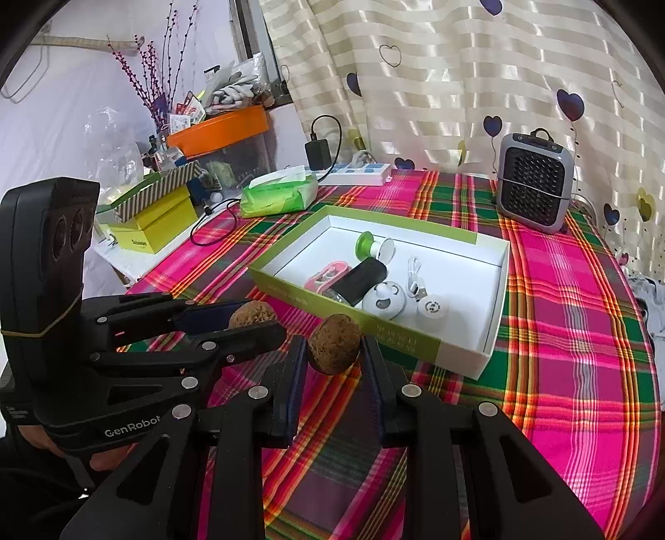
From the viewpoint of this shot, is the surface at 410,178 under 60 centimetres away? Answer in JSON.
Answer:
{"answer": true}
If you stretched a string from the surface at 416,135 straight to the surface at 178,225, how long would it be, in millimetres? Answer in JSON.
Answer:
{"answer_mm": 545}
